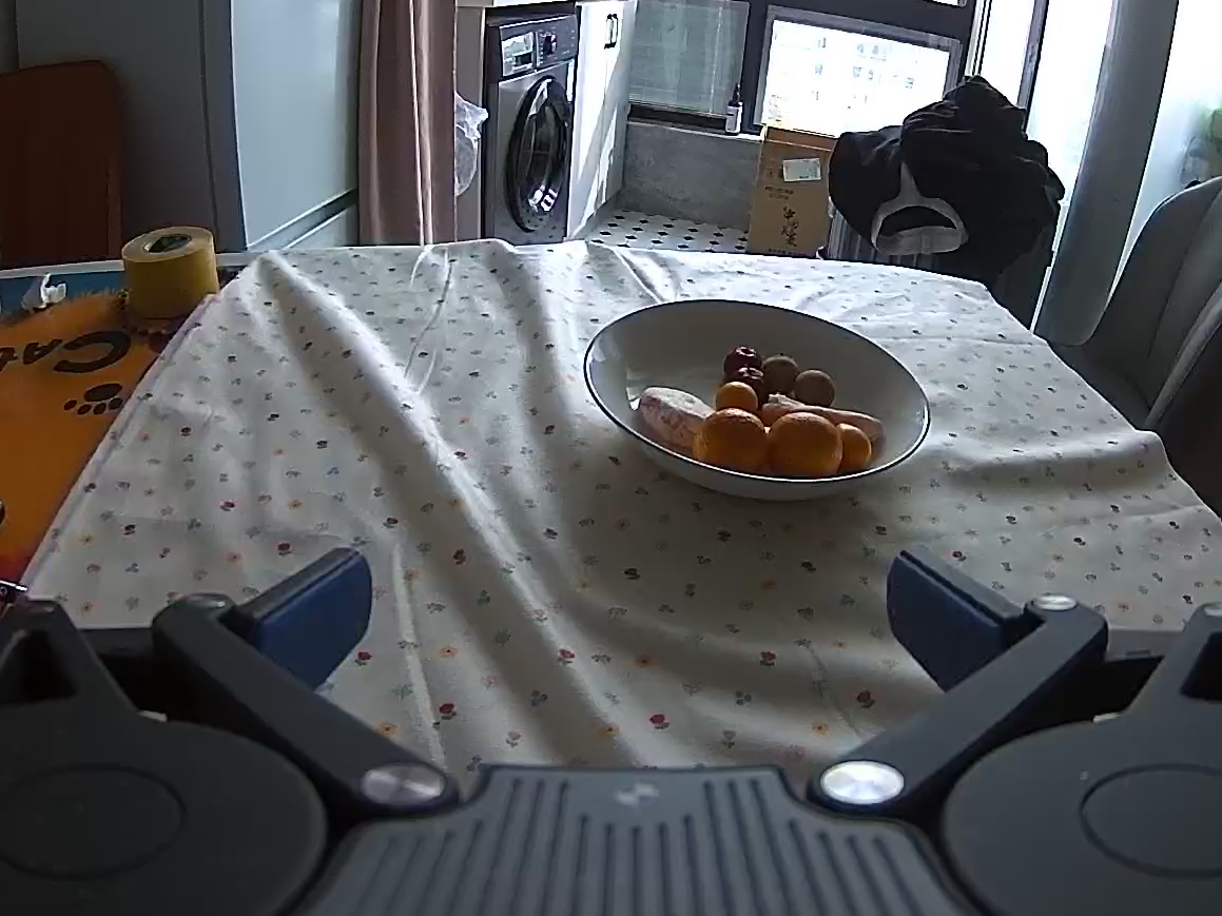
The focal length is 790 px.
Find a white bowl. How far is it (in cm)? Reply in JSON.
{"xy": [674, 343], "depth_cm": 51.4}
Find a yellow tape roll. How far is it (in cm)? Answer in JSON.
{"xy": [170, 267], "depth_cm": 52.6}
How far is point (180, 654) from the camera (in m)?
0.075
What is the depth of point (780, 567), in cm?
36.9
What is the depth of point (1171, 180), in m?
1.211
